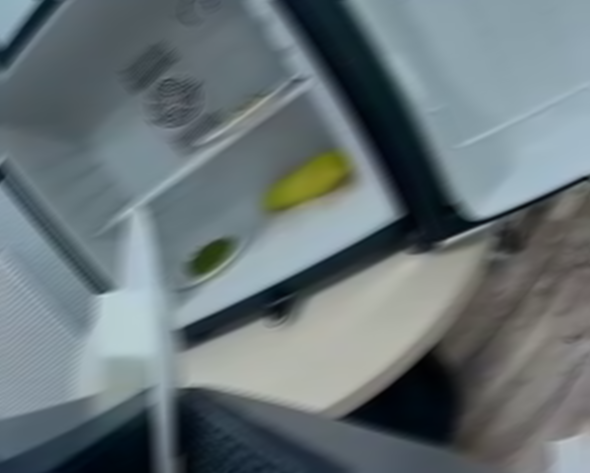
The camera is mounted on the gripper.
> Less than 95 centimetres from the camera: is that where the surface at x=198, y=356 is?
yep
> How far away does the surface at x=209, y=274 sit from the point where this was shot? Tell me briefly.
Looks like 49.4 centimetres.
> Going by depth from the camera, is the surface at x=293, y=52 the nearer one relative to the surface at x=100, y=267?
yep
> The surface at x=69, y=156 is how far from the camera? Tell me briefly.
Around 43.5 centimetres.
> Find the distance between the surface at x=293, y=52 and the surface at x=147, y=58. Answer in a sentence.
I get 27.6 centimetres.
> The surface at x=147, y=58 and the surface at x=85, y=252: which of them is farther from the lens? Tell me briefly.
Probably the surface at x=147, y=58.
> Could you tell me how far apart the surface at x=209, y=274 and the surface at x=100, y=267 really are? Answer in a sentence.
That's roughly 16.4 centimetres.
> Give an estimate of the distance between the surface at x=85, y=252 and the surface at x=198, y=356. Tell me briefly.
Just about 22.0 centimetres.
